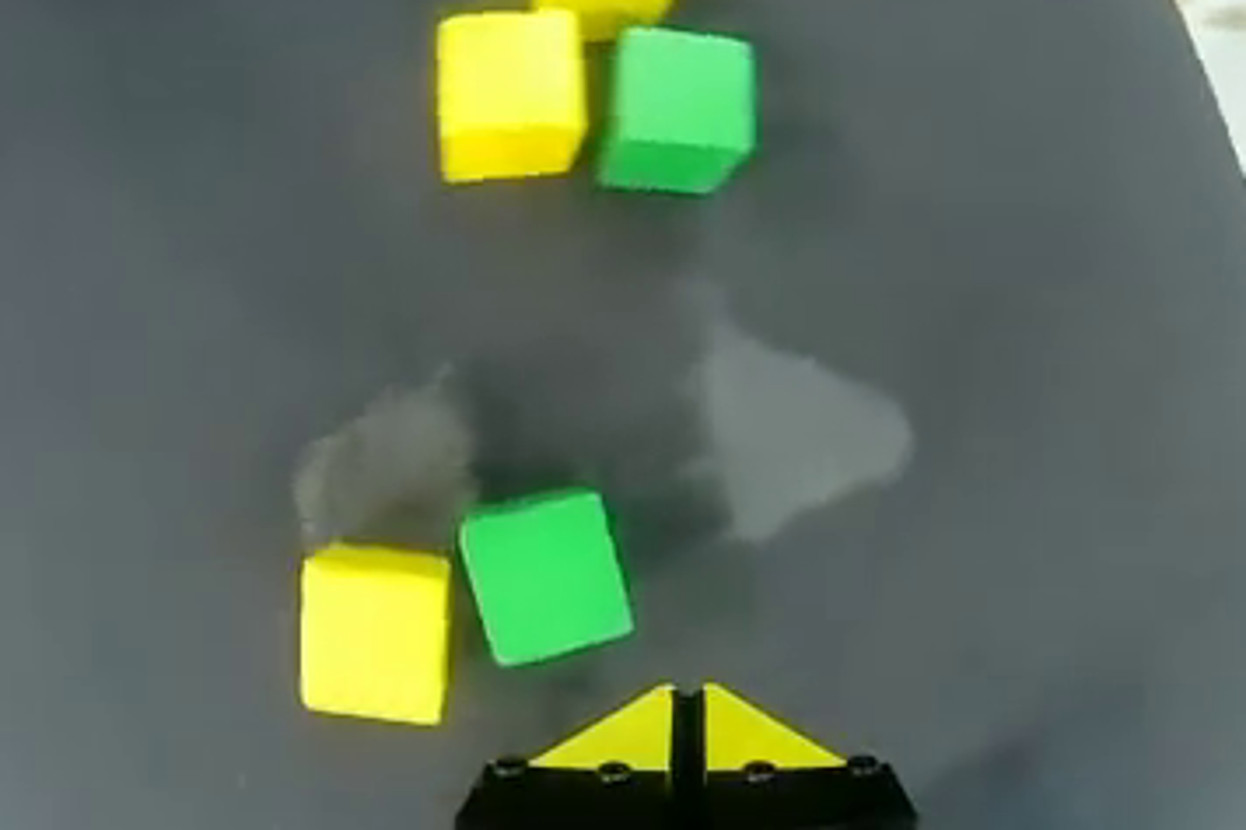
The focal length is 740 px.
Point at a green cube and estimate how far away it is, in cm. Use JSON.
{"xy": [547, 579], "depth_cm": 14.0}
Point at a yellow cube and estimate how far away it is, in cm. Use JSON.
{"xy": [376, 628], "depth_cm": 13.3}
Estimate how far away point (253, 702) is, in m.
0.150
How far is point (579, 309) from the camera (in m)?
0.173
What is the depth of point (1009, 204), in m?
0.204
